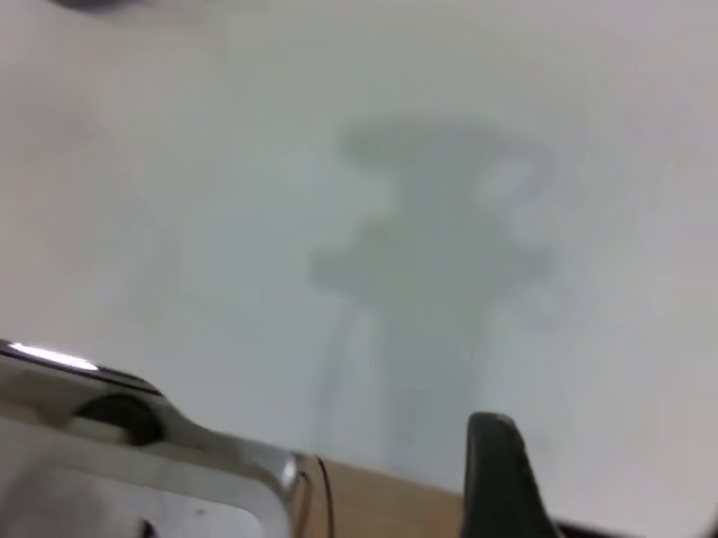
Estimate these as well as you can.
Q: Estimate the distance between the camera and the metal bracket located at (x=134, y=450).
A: Depth: 47.7 centimeters.
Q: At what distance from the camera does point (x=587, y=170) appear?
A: Somewhere near 46.9 centimeters.
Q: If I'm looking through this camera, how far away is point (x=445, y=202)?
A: About 46.8 centimeters.
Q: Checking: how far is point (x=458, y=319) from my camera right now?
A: About 48.3 centimeters from the camera.
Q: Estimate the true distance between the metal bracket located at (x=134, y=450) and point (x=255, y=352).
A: It comes to 10.7 centimeters.
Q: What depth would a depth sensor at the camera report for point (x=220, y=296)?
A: Point (x=220, y=296) sits about 47.1 centimeters away.
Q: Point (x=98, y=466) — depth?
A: 46.3 centimeters from the camera.
